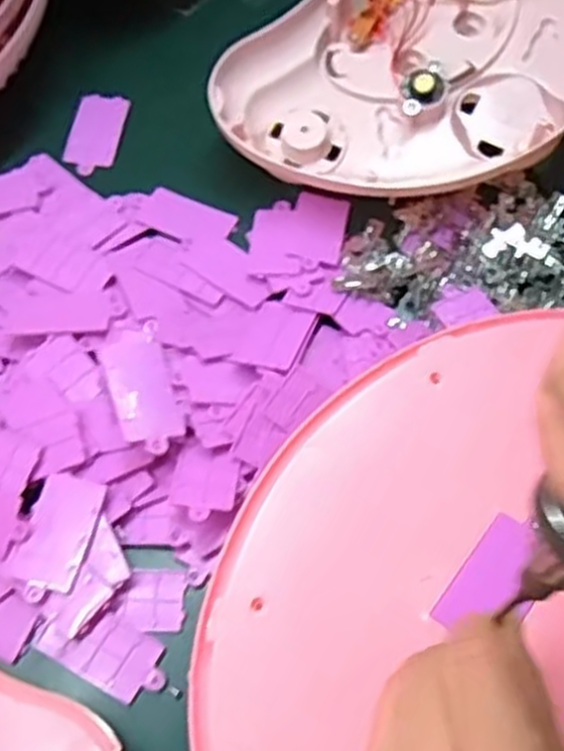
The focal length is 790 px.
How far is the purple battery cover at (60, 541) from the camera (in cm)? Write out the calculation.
Endpoints: (80, 478), (32, 586)
Real span ≈ 6.1 cm
Apparent span = √((80 - 32)² + (586 - 478)²) = 118 px
Depth = focal length · real span / apparent span = 790 · 6.1 / 118 = 40.8 cm
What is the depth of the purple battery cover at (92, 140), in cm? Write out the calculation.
Endpoints: (107, 96), (82, 176)
Real span ≈ 5.8 cm
Apparent span = √((107 - 82)² + (176 - 96)²) = 84 px
Depth = focal length · real span / apparent span = 790 · 5.8 / 84 = 54.5 cm
